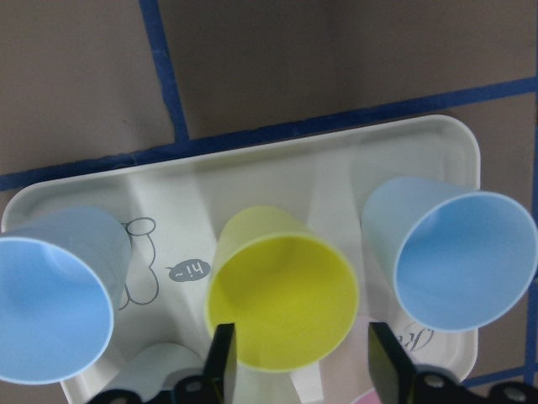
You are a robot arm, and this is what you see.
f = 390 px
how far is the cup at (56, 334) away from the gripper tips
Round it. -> 13 cm from the fingertips.
